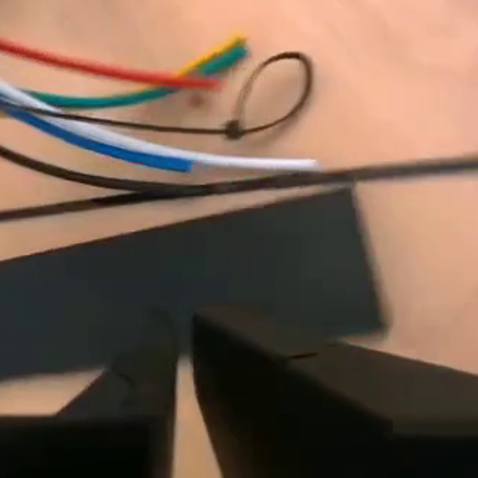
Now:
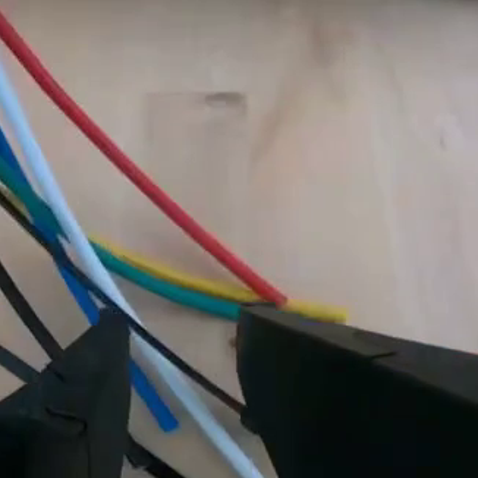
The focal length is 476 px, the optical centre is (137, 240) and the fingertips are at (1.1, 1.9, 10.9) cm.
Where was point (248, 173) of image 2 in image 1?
[144, 9]
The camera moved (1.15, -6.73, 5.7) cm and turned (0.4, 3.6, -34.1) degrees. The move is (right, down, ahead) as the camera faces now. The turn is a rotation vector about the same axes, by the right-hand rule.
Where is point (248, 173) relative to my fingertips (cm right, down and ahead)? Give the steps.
Match in image 1: (144, 9)
Lens distortion: small
With the camera's turn undone = (144, 9) rotated by (-0.4, -3.6, 34.1) degrees = (242, 49)
Disparity in y = 49 - 173 = -124 px
Pixels from centre = 49 - 240 = -191 px
Depth = (focal length * move down - pixels from centre * move ahead) / disparity = (476 * (-6.73) - (-191) * 5.7) / (-124) = (-3203.48 - (-1088.7)) / (-124) = -2114.78 / (-124) = 17.1 cm
Right of the camera = (x - centre x) * depth / focal length = (248 - 137) * 17.1 / 476 = 4.0 cm
Down from the camera = (y - centre y) * depth / focal length = (173 - 240) * 17.1 / 476 = -2.4 cm
Offset = (right, down, depth) - fingertips = (4.0, -2.4, 17.1) - (1.1, 1.9, 10.9) = (2.9, -4.3, 6.2) cm
Would the fingertips close on that exact spot? no
